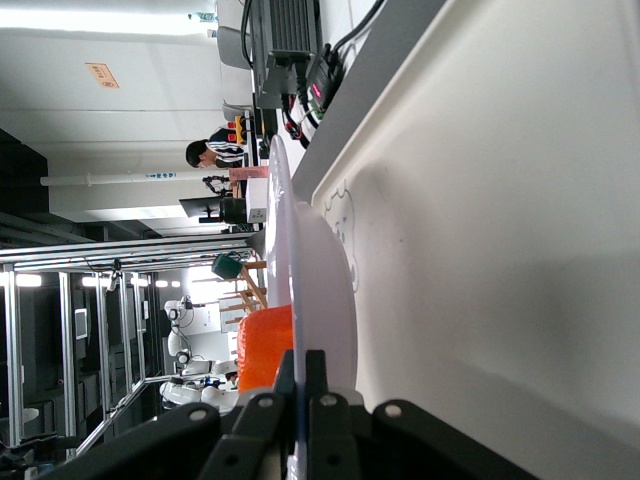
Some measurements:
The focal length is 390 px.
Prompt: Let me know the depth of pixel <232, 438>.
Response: approx. 96 mm

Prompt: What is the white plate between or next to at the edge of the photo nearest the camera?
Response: The black gripper jaws

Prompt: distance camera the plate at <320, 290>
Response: approx. 172 mm

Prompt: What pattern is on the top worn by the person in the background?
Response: It has black and white stripes.

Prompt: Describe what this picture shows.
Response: A sideways view from a gripper shows its black jaws at a white plate beside a pale surface, with a person, metal frames and a white robot arm in the background.

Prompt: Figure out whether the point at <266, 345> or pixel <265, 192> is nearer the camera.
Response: the point at <266, 345>

